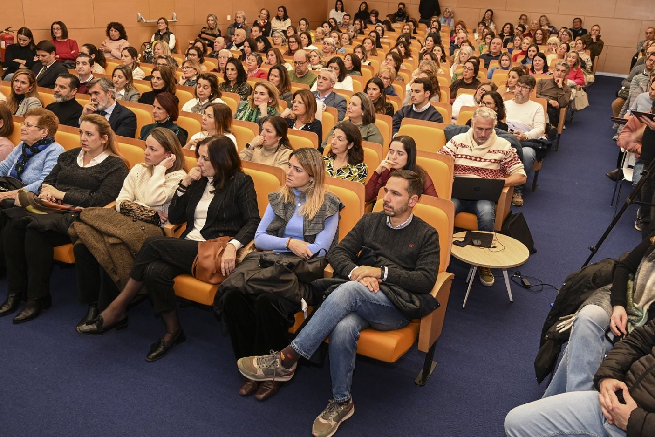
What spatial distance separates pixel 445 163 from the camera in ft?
11.9

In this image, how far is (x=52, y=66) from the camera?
6458 millimetres

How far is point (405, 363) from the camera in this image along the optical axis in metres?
3.06

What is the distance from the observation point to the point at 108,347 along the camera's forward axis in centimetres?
317

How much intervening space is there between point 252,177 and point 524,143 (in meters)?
2.90

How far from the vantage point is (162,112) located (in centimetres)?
450

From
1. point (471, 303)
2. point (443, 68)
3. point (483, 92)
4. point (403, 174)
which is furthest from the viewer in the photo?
point (443, 68)

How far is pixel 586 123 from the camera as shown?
26.8ft

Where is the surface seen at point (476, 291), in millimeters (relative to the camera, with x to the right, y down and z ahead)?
(1040, 505, 3728)

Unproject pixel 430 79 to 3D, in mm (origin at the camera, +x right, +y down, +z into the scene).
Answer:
(965, -1304, 4972)

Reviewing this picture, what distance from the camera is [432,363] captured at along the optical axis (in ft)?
9.86

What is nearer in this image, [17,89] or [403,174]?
[403,174]

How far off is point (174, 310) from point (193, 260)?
1.11ft

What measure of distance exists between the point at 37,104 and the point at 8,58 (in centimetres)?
326

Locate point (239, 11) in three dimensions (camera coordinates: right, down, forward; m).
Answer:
(-1.82, -4.32, 11.28)

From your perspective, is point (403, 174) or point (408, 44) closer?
point (403, 174)

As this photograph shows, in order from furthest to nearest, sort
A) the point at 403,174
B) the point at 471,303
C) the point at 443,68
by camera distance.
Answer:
1. the point at 443,68
2. the point at 471,303
3. the point at 403,174

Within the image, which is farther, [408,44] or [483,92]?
[408,44]

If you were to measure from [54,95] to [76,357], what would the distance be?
2948 millimetres

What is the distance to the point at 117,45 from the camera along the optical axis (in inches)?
326

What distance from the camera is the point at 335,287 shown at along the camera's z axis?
2.69 metres

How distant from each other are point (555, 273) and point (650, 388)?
212 cm

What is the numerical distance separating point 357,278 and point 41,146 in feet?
8.49
